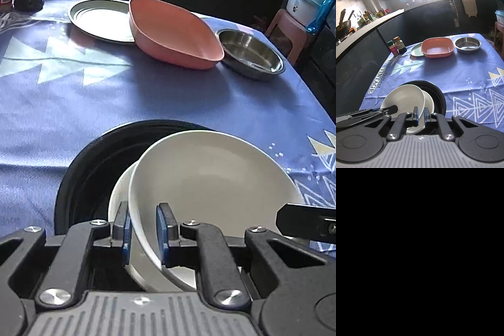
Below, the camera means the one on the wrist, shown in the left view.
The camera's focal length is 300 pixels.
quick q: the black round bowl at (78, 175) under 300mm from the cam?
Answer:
Yes
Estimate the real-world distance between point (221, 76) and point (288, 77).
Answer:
Around 153mm
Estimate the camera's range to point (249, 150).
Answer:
Around 190mm
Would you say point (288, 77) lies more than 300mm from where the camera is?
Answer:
Yes
